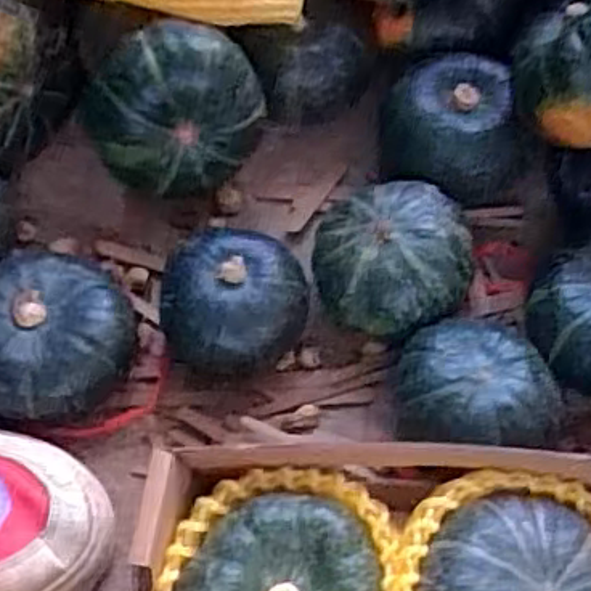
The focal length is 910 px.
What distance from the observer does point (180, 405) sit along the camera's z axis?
1.505 feet

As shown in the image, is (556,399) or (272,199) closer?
(556,399)

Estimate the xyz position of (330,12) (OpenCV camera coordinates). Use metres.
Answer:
(0.019, -0.152, 0.495)

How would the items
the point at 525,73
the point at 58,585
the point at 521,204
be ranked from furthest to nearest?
the point at 521,204
the point at 525,73
the point at 58,585

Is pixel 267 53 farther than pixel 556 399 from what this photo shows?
Yes

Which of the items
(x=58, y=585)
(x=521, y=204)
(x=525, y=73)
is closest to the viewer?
(x=58, y=585)

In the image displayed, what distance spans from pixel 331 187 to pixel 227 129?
0.07 metres

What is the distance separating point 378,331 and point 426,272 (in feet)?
0.13

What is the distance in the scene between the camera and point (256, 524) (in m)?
0.37

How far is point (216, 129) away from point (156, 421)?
15.3 centimetres

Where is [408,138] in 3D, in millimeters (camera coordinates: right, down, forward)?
(61, -84, 488)

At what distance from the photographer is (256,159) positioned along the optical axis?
52.6 cm

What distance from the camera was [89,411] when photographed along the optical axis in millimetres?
449

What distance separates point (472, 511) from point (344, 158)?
0.23 metres

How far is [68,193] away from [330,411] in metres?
0.19

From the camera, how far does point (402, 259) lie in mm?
436

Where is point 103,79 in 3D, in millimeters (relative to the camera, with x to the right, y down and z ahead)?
(-97, -110, 477)

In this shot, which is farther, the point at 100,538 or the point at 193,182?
the point at 193,182

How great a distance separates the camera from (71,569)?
40.2 cm

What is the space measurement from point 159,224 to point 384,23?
168mm

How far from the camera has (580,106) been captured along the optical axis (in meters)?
0.41

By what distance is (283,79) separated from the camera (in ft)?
1.66

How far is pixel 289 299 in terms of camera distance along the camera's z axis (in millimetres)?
440
